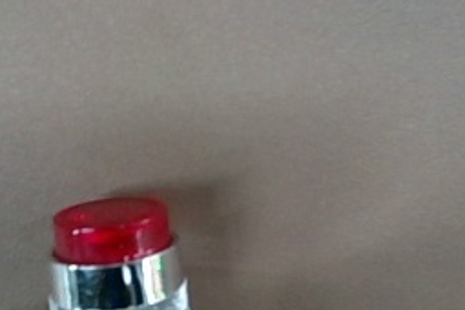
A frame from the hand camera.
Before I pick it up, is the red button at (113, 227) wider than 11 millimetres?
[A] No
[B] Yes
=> B
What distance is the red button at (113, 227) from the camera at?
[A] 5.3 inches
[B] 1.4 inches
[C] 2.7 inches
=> A
